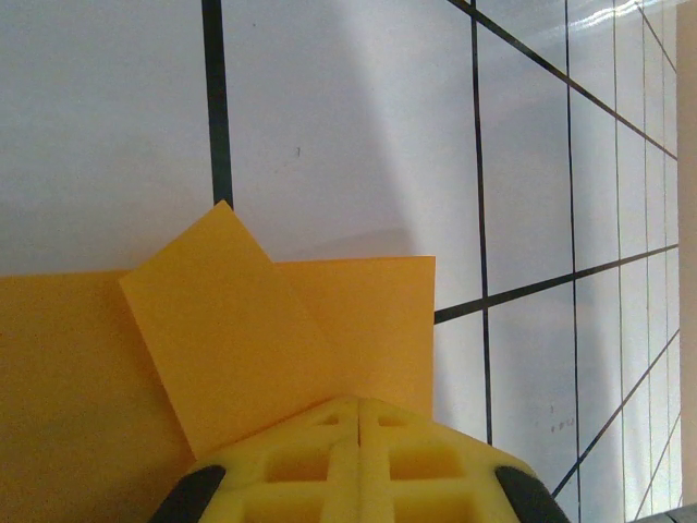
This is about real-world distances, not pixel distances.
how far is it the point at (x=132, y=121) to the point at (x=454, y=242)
Taking depth into account, the point at (x=132, y=121) and the point at (x=454, y=242) are 98 millimeters apart.
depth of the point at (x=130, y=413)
The depth of the point at (x=130, y=413) is 66 millimeters.
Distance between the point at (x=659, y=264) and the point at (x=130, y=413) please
As the crow flies, the point at (x=659, y=264) to the point at (x=130, y=413) is 481 millimeters.
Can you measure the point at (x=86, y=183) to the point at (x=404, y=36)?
The distance separating the point at (x=86, y=183) and the point at (x=404, y=36) is roughly 93 millimeters.
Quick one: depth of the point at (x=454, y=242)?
In camera coordinates, the point at (x=454, y=242) has a depth of 137 millimeters.
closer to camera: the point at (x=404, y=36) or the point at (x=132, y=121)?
In this photo, of the point at (x=404, y=36) and the point at (x=132, y=121), the one closer to the camera is the point at (x=132, y=121).
